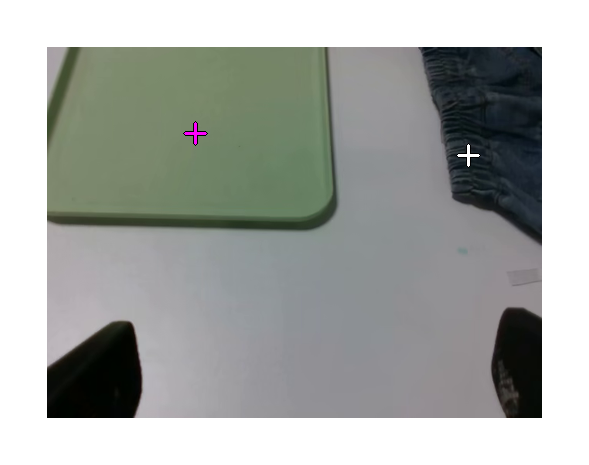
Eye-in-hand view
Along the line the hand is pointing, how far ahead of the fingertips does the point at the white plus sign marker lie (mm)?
269
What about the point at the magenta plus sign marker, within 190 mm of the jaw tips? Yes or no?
No.
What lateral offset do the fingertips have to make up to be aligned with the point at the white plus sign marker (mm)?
135 to the right
